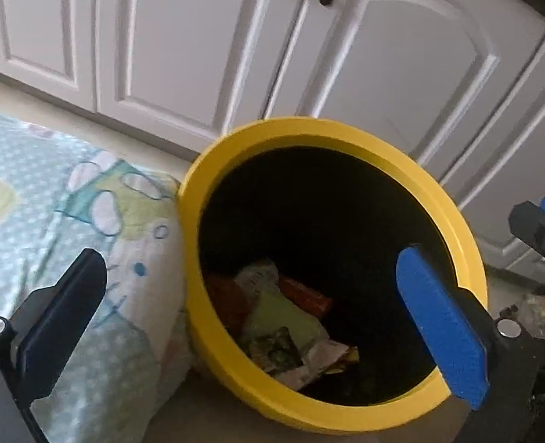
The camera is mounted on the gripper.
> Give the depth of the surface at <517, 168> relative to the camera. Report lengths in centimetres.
61.8
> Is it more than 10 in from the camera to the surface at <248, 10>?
yes
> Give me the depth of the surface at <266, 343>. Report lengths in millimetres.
385
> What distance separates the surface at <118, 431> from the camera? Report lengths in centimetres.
12.4
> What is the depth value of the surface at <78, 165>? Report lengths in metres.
0.179
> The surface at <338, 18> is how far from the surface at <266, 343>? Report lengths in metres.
0.475
